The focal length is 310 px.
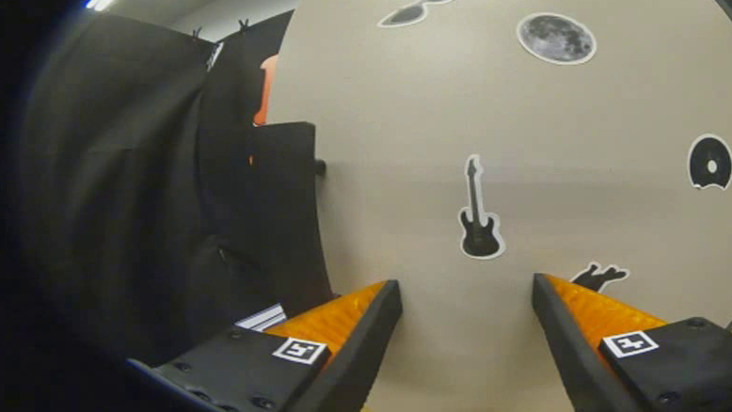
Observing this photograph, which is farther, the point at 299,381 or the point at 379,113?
the point at 379,113

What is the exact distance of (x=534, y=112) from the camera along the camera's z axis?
0.403ft

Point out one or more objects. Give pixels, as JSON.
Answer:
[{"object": "closed cabinet door", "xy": [607, 110]}]

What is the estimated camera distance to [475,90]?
132 mm

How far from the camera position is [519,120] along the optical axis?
0.413 feet

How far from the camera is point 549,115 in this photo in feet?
0.40

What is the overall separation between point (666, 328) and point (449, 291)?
4.06 inches

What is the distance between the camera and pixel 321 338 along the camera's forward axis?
3.93 inches

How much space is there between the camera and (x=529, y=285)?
0.429 feet

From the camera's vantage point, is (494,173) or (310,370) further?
(494,173)

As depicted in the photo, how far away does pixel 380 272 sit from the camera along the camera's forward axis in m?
0.16

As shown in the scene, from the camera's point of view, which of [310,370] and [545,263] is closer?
[310,370]

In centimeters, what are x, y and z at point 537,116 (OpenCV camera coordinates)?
(7.9, -4.9, 12.3)

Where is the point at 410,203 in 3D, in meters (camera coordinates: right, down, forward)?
(0.021, -0.001, 0.148)

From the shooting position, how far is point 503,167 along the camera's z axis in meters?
0.13

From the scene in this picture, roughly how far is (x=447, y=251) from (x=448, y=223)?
1.6 cm

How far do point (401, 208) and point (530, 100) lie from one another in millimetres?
88

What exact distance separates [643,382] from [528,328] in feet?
0.33
